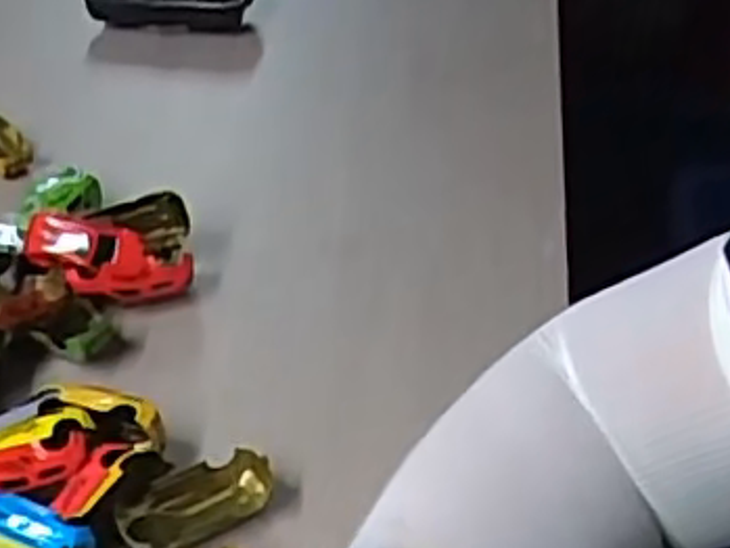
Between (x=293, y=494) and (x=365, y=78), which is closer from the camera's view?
(x=293, y=494)

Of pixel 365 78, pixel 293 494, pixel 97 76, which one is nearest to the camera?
pixel 293 494

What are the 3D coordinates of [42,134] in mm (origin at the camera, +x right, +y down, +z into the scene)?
(-197, -86, 712)

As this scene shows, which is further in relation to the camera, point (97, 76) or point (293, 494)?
point (97, 76)

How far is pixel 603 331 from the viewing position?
409 mm

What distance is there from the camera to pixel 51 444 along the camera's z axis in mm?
465

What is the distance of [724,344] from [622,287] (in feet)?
0.223

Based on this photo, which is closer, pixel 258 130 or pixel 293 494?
pixel 293 494

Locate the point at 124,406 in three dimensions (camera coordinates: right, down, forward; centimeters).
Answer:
(-10.0, 5.6, 48.7)

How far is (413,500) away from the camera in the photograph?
374mm

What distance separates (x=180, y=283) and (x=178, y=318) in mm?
18

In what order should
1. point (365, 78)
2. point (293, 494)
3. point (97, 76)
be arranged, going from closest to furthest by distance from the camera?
point (293, 494)
point (97, 76)
point (365, 78)

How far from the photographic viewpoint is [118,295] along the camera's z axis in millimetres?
549

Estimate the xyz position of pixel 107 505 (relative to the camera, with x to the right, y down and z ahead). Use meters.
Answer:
(-0.101, 0.091, 0.456)

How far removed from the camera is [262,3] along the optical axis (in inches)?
28.54

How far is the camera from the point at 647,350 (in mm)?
397

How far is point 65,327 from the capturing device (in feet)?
1.771

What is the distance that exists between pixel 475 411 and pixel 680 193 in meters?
0.825

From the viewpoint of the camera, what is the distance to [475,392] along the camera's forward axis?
1.362ft

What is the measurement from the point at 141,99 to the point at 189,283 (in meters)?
0.190

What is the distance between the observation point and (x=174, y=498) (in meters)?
0.469

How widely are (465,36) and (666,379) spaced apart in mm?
464

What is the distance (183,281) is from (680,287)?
244 mm
